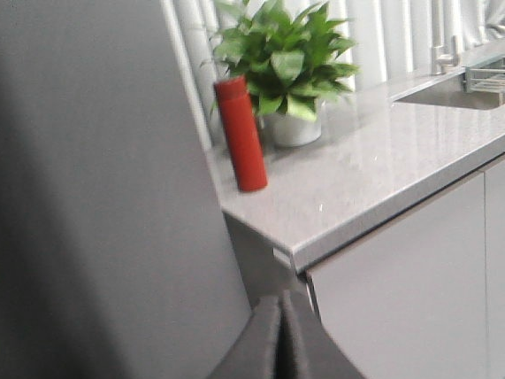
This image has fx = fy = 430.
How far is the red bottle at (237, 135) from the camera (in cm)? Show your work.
Real size: about 6.9 cm
Endpoints: (226, 138), (257, 131)
Size in the image = sqrt((257 - 226)^2 + (138 - 131)^2) = 32 px
Depth = focal length * real size / size in the image = 430 * 6.9 / 32 = 92.7 cm
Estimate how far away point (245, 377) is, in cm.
7.5
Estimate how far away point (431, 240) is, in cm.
94.8
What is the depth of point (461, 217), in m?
0.975
